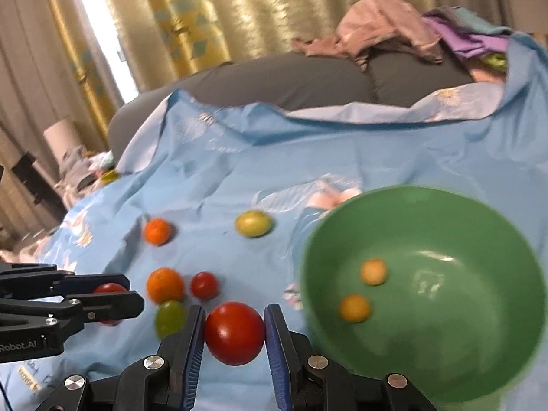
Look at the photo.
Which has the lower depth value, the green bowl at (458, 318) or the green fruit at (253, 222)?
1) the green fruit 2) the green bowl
2
